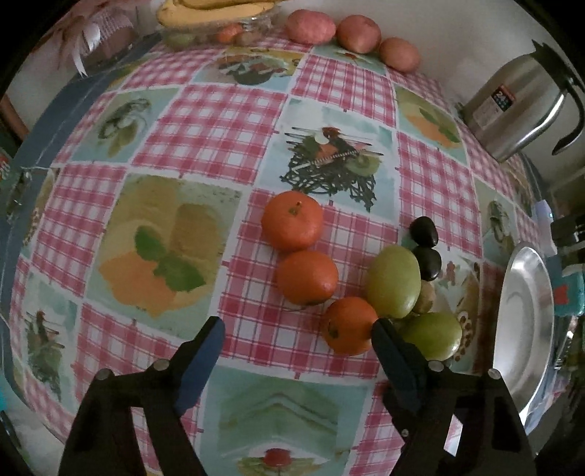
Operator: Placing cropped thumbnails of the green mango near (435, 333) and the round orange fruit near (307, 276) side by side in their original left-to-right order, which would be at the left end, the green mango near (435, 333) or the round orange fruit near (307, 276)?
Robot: the round orange fruit
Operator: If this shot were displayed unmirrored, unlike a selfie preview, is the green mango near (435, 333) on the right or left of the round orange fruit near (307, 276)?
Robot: right
